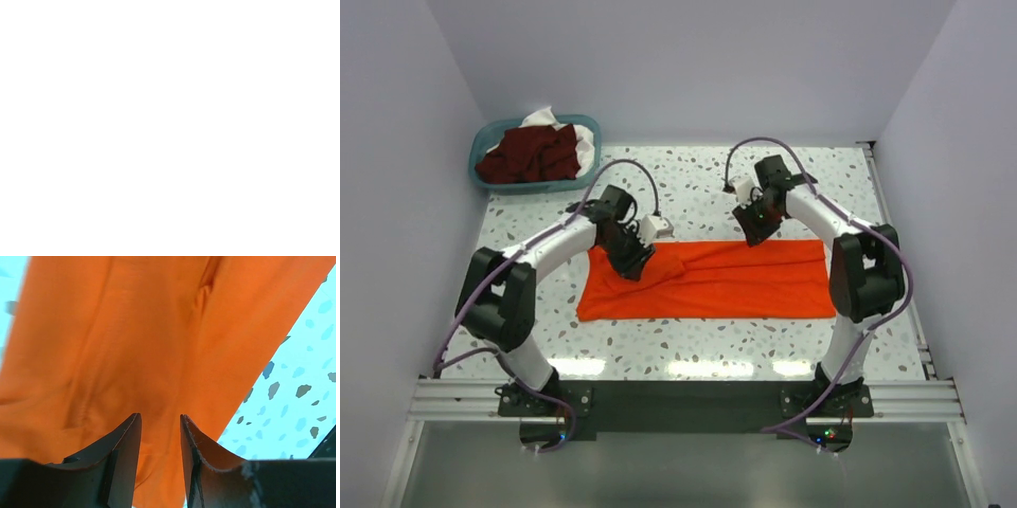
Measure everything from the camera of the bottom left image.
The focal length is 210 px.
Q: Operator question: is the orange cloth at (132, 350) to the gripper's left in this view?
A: yes
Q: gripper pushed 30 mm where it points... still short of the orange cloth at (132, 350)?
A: yes
